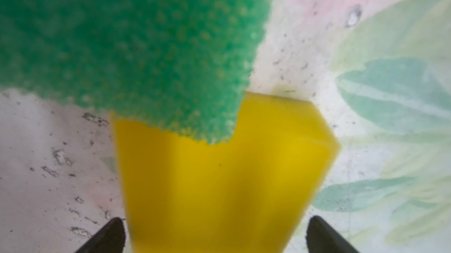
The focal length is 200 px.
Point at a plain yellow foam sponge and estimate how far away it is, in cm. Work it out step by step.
Pixel: (240, 225)
Endpoints: (126, 207), (325, 173)
Span in pixels = sqrt((325 - 126)**2 + (207 - 173)**2) = 202 px
Actual span ~ 7.6 cm
Distance from the camera = focal length * actual span / span in pixels = 200 * 7.6 / 202 = 7.5 cm
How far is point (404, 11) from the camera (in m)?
0.064
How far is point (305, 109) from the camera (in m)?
0.075
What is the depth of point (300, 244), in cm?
13.0
